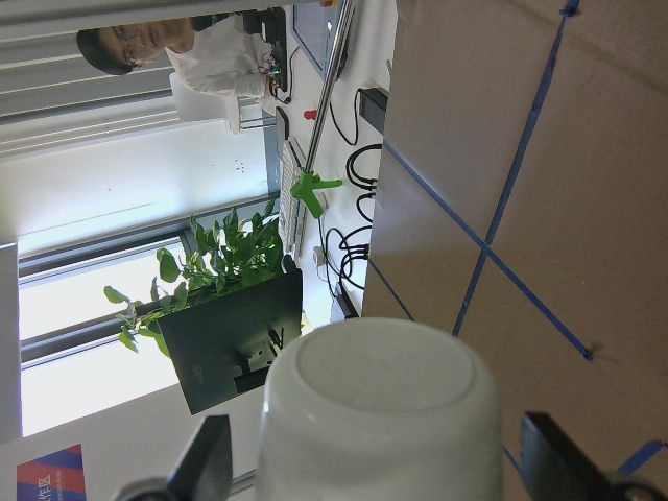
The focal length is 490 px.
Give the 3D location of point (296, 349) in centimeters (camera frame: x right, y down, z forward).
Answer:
(-1.1, 2.7, 13.3)

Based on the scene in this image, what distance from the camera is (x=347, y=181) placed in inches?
40.80

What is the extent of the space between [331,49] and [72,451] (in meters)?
2.434

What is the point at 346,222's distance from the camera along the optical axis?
1.110 metres

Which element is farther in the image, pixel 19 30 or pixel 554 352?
pixel 554 352

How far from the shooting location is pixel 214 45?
1412mm

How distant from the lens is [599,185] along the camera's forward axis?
1.278 feet

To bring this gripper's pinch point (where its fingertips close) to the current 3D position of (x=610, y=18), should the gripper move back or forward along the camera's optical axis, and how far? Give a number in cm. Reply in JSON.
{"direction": "forward", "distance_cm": 18.2}

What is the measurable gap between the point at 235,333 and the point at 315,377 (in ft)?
3.306

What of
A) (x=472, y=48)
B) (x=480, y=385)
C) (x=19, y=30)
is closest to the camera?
(x=480, y=385)

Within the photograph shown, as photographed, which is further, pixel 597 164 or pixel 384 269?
pixel 384 269

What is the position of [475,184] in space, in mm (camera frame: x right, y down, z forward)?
(153, -73, 532)

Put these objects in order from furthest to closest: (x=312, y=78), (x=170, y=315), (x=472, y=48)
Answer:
1. (x=312, y=78)
2. (x=170, y=315)
3. (x=472, y=48)

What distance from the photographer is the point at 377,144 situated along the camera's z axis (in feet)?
2.533

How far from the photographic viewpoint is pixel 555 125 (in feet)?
1.352

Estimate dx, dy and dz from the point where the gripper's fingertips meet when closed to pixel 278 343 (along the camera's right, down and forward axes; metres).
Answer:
(-0.156, 0.175, 1.048)

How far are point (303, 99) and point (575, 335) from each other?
0.856 metres

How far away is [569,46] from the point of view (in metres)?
0.378

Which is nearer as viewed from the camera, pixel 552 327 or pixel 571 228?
pixel 571 228

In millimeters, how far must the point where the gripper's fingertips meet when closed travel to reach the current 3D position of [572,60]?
349

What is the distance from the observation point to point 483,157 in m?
0.508

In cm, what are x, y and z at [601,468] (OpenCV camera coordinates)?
(26.2, 21.5, 47.6)

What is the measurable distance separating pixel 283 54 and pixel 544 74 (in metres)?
0.877

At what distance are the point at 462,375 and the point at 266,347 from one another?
1.110 m

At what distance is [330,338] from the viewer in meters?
0.136

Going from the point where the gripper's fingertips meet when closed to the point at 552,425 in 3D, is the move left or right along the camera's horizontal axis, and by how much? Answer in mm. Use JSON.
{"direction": "right", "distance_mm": 48}

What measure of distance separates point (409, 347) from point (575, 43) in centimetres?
34.5
